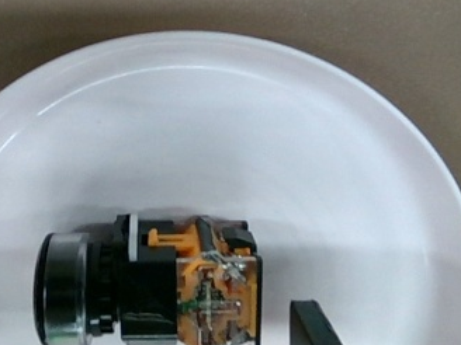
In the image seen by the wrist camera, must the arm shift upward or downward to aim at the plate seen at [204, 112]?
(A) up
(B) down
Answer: (A)
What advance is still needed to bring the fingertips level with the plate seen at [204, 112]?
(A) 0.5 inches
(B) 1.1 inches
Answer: (A)
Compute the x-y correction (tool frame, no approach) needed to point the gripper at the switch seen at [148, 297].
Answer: right 0.2 inches / up 0.3 inches
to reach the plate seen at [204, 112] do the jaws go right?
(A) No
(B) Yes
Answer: (B)
